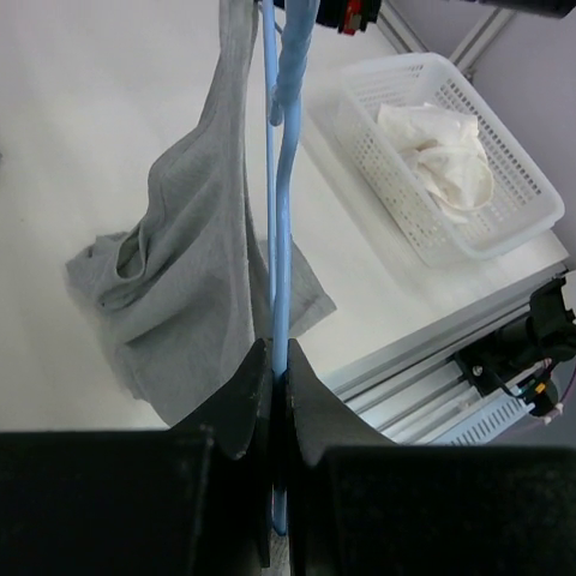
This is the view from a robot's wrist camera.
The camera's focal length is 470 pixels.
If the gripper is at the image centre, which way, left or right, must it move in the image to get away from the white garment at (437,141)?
Left
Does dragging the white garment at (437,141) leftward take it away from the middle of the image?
No
